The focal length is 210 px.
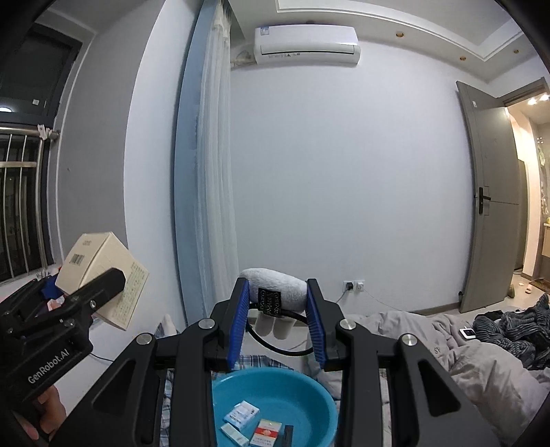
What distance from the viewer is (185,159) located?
89.0 centimetres

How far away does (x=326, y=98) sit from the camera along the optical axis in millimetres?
1306

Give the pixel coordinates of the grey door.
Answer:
(495, 206)

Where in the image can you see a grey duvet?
[464,358]

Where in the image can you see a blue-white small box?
[241, 414]

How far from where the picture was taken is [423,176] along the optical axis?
4.197 ft

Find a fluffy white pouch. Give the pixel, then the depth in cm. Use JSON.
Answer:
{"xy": [275, 292], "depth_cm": 11.3}

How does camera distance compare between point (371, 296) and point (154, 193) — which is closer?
point (154, 193)

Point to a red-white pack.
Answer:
(266, 432)

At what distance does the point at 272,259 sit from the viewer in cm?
152.5

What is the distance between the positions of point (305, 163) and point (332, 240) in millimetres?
566

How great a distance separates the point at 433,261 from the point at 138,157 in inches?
80.58

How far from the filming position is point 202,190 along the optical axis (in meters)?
0.919

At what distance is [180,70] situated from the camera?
865 mm

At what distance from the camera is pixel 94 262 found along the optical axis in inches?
4.09

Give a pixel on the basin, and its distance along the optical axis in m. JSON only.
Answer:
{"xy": [275, 395], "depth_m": 0.474}

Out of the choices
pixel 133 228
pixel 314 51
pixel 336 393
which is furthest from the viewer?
pixel 314 51

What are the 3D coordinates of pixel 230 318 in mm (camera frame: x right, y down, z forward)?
(-18, 37, 80)

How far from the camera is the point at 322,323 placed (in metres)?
0.078

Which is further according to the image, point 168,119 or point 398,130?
point 398,130

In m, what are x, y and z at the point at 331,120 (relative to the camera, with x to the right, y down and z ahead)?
(0.411, -0.779, 1.328)

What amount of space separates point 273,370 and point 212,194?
0.753m

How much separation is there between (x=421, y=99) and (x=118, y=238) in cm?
219.0
